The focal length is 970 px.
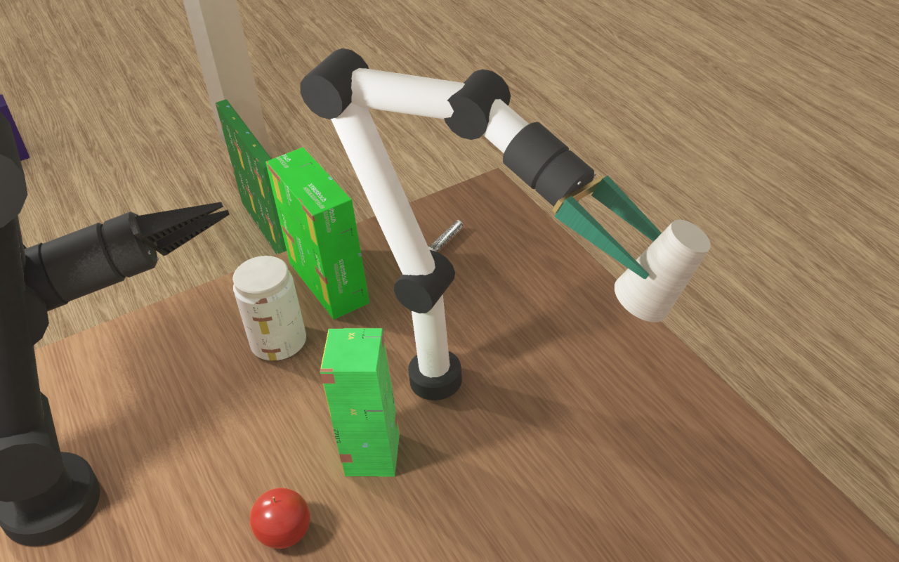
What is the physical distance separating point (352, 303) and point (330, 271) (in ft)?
0.284

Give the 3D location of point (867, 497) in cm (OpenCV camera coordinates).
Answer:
(93.2, 48.1, 215.6)

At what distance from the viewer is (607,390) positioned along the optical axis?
1.377m

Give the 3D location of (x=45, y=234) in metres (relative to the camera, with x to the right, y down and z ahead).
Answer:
(-1.274, -0.145, 3.049)

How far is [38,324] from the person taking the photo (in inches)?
43.28

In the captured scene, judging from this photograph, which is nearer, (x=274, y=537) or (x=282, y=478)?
(x=274, y=537)

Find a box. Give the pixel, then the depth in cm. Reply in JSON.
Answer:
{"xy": [361, 401], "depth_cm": 118.9}

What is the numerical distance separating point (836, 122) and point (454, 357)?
231.0 centimetres

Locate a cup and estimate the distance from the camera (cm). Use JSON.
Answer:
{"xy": [664, 271], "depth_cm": 102.7}

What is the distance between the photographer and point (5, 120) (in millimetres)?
1002

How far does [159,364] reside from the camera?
4.832ft

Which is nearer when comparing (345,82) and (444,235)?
(345,82)

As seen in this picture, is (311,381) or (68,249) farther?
(311,381)

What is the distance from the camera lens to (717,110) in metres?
3.310

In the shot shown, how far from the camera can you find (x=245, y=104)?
10.184 feet

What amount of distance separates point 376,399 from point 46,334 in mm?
1854

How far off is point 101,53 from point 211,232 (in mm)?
1355

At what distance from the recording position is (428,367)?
1.357 meters

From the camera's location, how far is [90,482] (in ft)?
4.187
